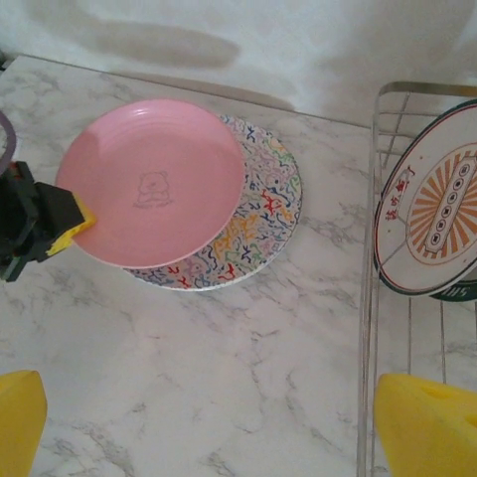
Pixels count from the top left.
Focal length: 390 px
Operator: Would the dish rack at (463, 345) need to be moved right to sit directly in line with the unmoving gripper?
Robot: No
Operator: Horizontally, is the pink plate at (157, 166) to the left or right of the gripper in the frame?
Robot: left
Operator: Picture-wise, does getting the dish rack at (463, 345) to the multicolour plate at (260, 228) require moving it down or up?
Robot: up
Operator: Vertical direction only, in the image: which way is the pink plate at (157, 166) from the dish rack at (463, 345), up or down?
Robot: up
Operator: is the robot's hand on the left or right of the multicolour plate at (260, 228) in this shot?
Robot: left
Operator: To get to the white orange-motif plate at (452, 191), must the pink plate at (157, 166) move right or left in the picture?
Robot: right
